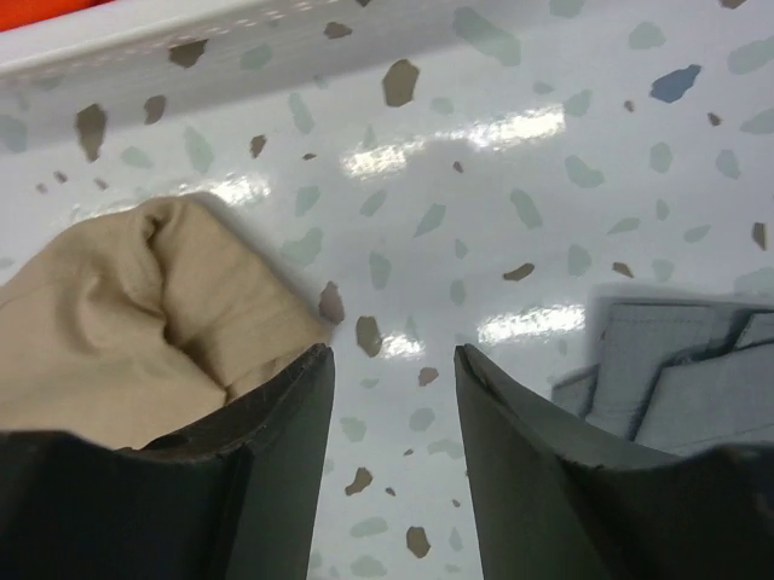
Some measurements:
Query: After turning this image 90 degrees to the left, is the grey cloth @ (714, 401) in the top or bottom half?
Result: top
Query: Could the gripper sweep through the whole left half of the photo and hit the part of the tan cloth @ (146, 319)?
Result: yes
